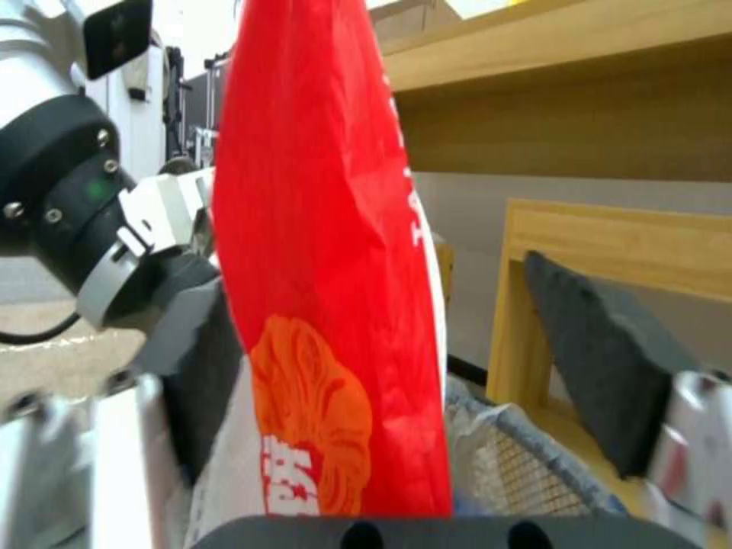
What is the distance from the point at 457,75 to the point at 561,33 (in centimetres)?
21.2

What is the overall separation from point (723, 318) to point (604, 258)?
513 millimetres

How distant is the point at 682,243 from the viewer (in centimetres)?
56.8

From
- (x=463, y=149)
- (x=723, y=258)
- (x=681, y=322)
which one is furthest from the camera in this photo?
(x=463, y=149)

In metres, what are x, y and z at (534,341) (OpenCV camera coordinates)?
(0.423, 0.129, 0.931)

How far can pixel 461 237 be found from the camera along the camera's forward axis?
136.6 centimetres

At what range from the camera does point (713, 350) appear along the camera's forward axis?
35.53 inches

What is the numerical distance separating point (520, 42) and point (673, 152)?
436 millimetres

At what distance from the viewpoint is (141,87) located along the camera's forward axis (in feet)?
6.89

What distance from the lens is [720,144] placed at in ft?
2.56

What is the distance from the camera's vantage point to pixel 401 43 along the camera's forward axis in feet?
3.03

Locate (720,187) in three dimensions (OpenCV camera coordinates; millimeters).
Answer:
(846, -153, 882)

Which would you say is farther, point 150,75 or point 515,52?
point 150,75

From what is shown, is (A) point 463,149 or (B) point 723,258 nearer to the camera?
(B) point 723,258

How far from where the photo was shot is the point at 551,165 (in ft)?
3.41

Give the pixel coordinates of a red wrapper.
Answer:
(329, 229)

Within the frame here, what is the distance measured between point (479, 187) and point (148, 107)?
1.93 meters

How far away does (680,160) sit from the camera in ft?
2.78
